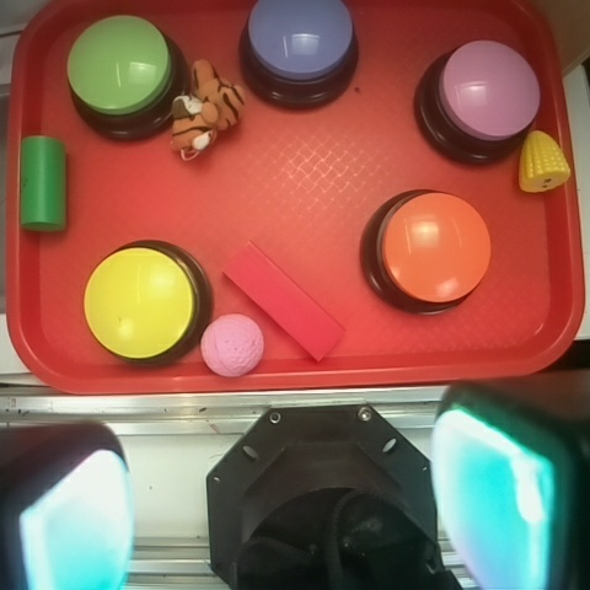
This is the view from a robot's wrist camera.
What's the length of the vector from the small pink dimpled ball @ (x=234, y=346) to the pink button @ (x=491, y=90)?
Straight line: 24.0 cm.
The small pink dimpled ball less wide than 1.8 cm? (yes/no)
No
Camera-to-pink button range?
About 26.0 cm.
